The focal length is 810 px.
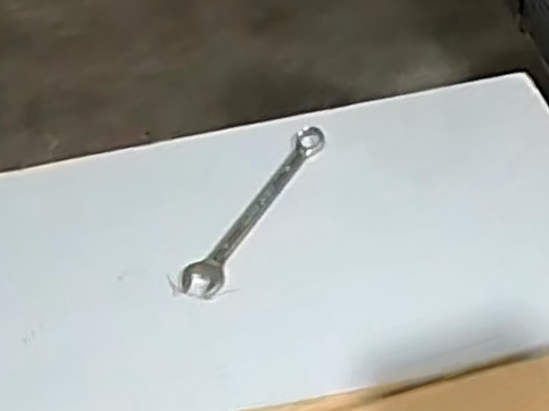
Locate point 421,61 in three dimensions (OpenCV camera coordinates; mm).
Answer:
(396, -390, 2203)

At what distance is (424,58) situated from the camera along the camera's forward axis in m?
2.21

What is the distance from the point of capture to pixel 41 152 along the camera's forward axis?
2.03m

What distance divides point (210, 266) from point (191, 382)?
0.311 feet

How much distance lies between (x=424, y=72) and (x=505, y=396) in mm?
1761

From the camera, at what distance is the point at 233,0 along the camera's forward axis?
240.6 centimetres

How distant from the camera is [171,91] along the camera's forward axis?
85.32 inches

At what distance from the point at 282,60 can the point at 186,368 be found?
1.70 metres

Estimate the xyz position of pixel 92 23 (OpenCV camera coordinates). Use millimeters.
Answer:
(-503, -502, 2213)

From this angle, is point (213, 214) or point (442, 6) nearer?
point (213, 214)

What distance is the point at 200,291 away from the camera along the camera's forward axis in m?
0.66

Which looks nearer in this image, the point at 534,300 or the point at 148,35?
the point at 534,300

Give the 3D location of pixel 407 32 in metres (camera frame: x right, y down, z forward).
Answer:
(0.370, -0.484, 2.268)

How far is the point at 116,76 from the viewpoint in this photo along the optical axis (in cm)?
215.0

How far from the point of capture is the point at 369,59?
88.29 inches

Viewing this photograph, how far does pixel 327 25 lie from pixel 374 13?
5.46 inches

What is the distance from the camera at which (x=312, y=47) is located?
2.29 m

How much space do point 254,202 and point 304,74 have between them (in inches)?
61.46

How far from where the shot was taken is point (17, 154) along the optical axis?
2.02 m

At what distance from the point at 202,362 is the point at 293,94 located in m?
1.58

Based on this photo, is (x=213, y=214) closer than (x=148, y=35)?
Yes
